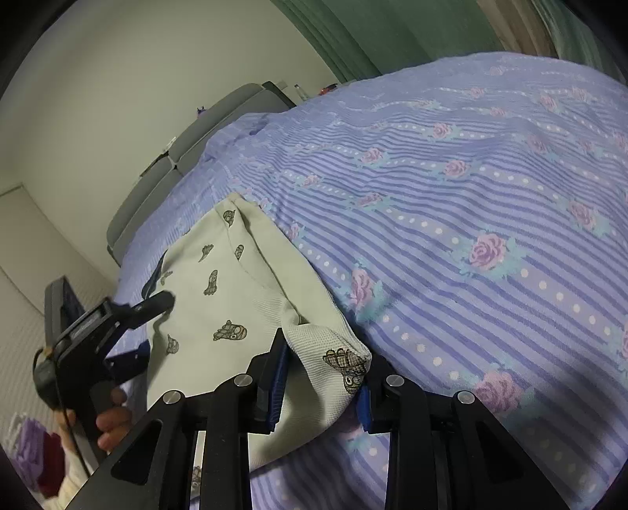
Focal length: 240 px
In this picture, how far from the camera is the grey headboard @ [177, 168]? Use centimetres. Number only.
145.3

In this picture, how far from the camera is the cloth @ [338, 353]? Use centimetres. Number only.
9.3

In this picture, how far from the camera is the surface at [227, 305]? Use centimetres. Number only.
15.4

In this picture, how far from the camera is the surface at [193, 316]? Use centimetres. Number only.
17.2

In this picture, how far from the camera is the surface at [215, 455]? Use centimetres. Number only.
4.2

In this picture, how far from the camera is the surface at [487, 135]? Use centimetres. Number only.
12.3

